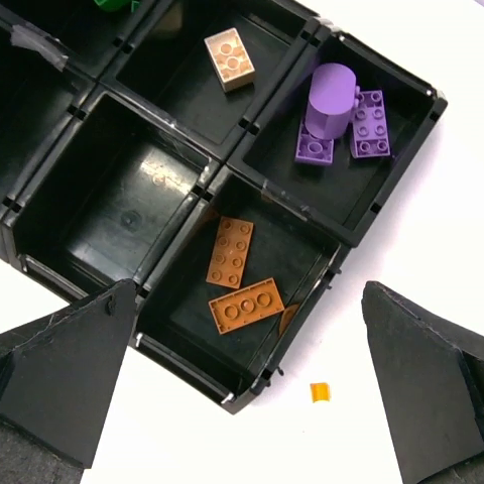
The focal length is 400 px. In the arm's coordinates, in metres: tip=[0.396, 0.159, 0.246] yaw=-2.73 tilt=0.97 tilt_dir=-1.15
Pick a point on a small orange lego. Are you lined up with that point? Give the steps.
Small orange lego: pixel (249, 305)
Going straight down, the gripper lands at: (259, 282)
Offset right in the image ≈ -0.008 m
Offset up in the image ≈ -0.021 m
Image right, in the arm's axes = (cos(yaw), sin(yaw)) = (cos(-2.73), sin(-2.73)) = (-0.916, -0.400)
Image up, in the arm's axes = (-sin(yaw), cos(yaw)) = (0.400, -0.916)
Move = offset right × image right + offset up × image up = -0.008 × (-0.916, -0.400) + (-0.021) × (0.400, -0.916) = (-0.001, 0.022) m
Goal = tip + move = (0.396, 0.159) + (-0.001, 0.022) = (0.395, 0.181) m
Distance to move = √((-0.001)² + 0.022²) = 0.022 m
Lined up (within 0.02 m)? 0.022 ≥ 0.02, so no
